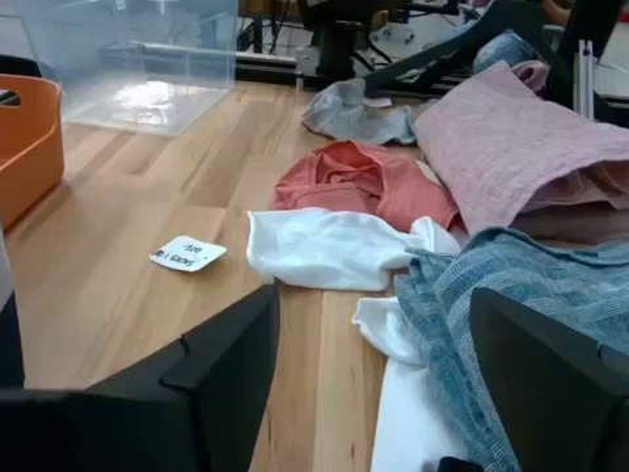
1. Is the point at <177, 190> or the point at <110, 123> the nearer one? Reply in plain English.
The point at <177, 190> is closer to the camera.
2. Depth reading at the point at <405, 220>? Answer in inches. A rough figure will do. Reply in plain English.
Approximately 15 inches.
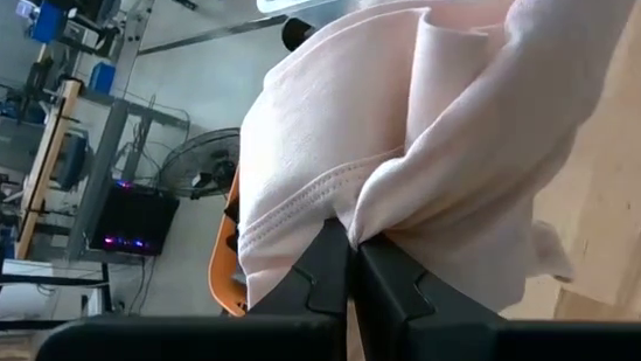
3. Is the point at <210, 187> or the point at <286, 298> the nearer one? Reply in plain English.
The point at <286, 298> is closer to the camera.
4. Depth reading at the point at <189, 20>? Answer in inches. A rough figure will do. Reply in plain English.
Approximately 144 inches.
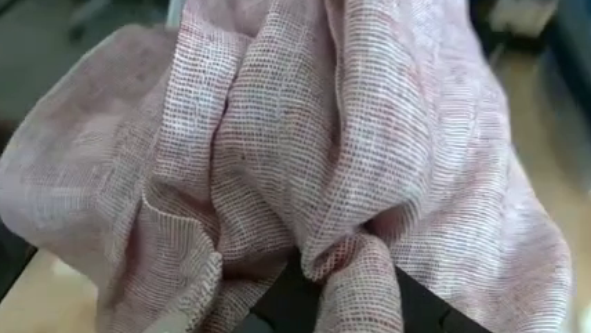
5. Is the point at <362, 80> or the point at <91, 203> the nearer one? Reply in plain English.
The point at <362, 80> is closer to the camera.
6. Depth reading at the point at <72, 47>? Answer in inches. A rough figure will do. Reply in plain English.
Approximately 88 inches.
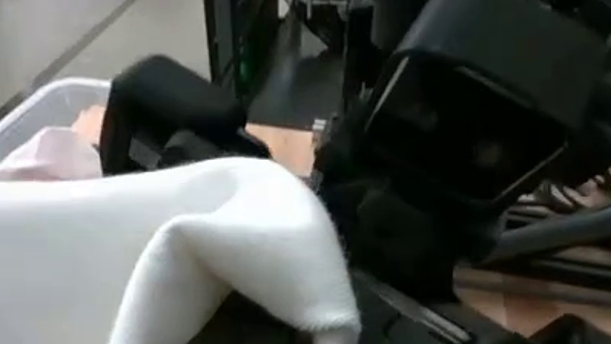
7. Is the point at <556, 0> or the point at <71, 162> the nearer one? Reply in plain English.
The point at <556, 0> is closer to the camera.
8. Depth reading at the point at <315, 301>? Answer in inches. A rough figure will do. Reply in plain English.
Approximately 3 inches.
